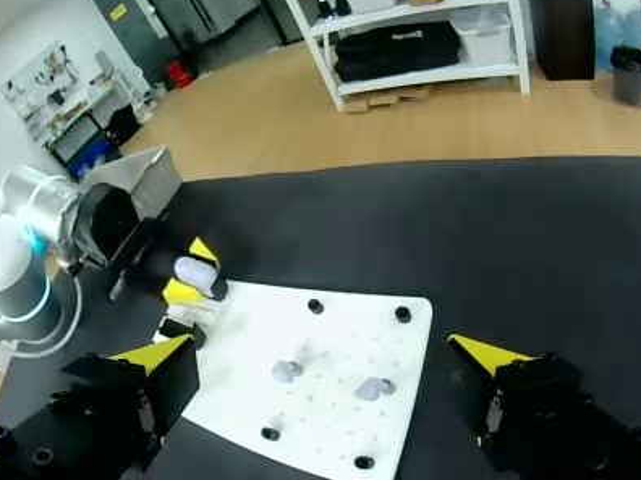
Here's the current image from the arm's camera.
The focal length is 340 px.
Operator: Give me the depth of the point at (178, 275). Report lengths in feet. No need to be exact. Just the number.
Robot: 1
Operator: What is the depth value of the point at (617, 136) (feet)? No need to be exact. Just the number.
Robot: 4
Operator: distance from camera to the point at (225, 10) (feet)? No need to be exact. Just the number.
Robot: 11
Operator: Checking: how far is the point at (225, 10) from the point at (191, 146) (feet)? No need to be exact. Just the number.
Robot: 7
